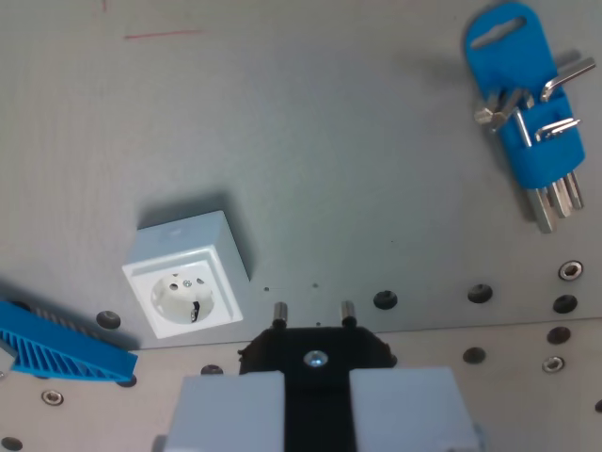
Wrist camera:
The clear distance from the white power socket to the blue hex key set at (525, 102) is 7 in.
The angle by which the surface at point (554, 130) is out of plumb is 70 degrees.
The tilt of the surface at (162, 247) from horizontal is 89 degrees.
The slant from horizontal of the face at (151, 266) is 45 degrees.
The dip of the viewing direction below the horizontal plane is 61 degrees.
